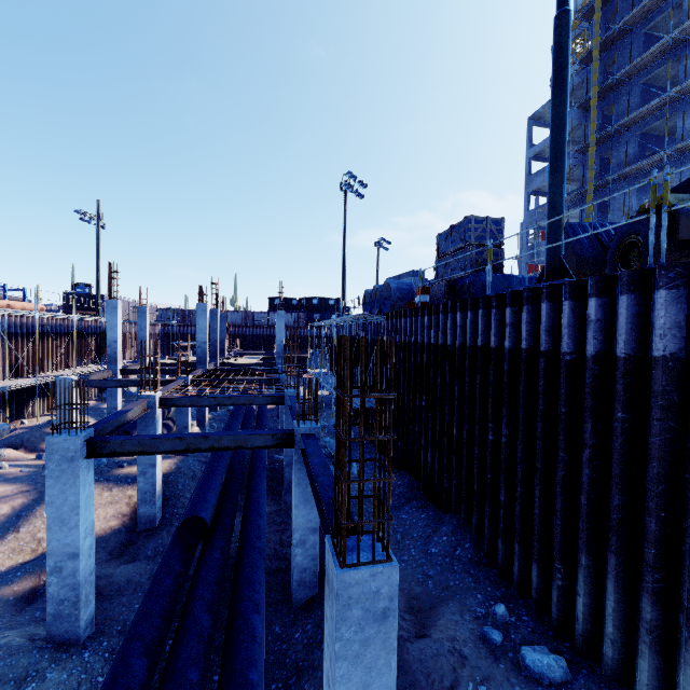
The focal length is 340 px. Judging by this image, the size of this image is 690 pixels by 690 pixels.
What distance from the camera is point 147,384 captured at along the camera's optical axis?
1670 centimetres

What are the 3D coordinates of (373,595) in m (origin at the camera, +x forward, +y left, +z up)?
(3.25, -0.27, -2.36)

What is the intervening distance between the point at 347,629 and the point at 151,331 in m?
48.6

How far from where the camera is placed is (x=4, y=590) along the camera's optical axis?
9.20 metres

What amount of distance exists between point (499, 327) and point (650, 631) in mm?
5390

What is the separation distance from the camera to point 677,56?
25234 millimetres

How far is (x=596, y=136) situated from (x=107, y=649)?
42.3m

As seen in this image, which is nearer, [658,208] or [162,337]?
[658,208]

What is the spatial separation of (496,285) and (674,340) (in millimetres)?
6288

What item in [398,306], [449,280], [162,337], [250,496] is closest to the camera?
[250,496]

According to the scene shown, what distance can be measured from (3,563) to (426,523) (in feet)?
41.2

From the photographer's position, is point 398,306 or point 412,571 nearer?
point 412,571

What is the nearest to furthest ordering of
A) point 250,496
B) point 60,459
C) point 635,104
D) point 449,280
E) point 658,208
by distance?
point 60,459 < point 658,208 < point 250,496 < point 449,280 < point 635,104

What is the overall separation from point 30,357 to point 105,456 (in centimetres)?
2075

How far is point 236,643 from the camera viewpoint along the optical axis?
18.3 ft

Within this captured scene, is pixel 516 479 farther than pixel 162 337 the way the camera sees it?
No

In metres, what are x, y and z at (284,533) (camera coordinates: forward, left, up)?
(11.12, 1.96, -6.07)

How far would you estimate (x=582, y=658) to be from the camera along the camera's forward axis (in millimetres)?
5602

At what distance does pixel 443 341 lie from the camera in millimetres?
10359

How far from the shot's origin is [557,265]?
7.24m

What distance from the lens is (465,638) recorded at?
6.11 metres

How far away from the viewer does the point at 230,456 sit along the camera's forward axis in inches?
506

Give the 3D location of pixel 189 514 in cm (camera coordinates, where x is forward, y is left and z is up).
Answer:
(820, 370, -404)
